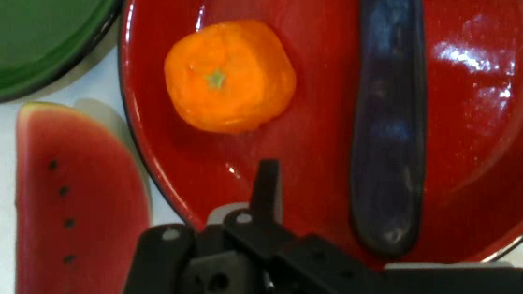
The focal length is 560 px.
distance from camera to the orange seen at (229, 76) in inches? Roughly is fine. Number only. 11
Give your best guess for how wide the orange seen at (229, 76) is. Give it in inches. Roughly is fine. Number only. 3
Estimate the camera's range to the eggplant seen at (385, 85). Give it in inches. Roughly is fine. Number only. 11
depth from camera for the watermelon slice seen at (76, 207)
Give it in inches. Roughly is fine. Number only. 12
